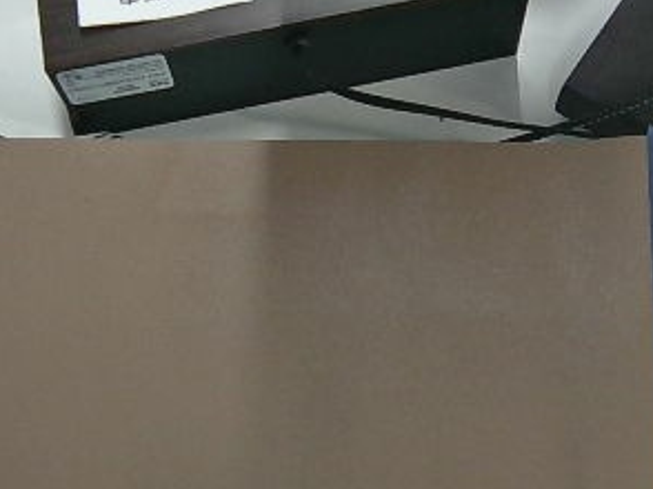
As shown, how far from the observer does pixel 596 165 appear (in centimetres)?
39.4

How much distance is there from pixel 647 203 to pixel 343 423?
14.2 centimetres

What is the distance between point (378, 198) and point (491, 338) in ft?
0.227

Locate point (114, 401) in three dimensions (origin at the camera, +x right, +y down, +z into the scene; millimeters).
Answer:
(-77, 57, 375)

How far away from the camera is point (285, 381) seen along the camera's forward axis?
374mm

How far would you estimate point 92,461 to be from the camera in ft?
1.207

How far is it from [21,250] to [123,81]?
119 mm

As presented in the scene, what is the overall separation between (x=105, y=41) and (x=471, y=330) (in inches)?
8.60

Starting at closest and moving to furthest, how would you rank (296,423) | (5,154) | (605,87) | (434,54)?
(296,423) < (5,154) < (605,87) < (434,54)

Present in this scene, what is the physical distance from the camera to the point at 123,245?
0.395 m

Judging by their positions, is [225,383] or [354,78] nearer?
[225,383]

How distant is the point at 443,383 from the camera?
370 millimetres

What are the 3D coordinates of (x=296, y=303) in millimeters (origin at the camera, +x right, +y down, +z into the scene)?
(-11, 22, 384)

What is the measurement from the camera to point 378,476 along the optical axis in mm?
360

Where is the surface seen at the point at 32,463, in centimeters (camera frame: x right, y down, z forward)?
(-10.5, 7.8, 36.9)

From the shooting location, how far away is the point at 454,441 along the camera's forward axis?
36.3 cm

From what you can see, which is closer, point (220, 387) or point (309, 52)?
point (220, 387)

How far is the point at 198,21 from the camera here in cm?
47.0

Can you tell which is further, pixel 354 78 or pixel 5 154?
pixel 354 78

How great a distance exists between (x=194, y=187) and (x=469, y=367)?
127 millimetres

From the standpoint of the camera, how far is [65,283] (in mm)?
391

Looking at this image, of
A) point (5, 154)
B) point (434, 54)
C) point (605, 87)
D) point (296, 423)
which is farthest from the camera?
point (434, 54)

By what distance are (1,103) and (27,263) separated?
0.172m
